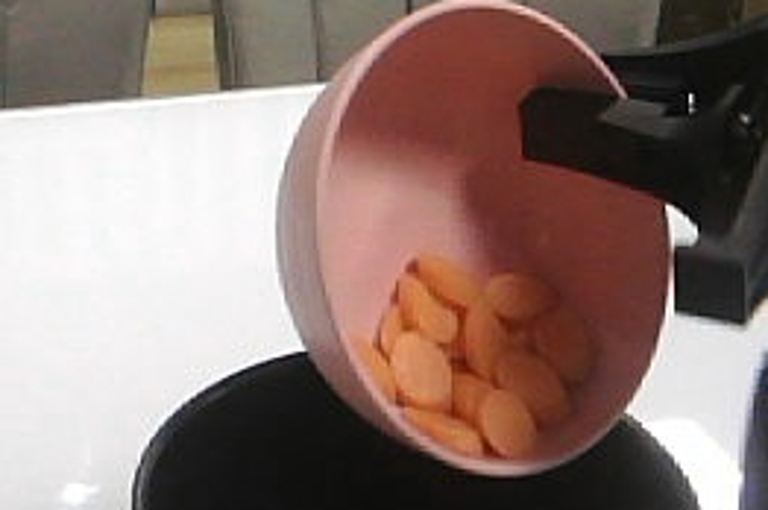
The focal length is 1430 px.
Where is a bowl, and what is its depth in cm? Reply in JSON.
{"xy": [405, 168], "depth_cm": 43.6}
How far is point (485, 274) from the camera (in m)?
0.44
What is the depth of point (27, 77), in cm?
136.0
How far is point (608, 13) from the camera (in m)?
1.46
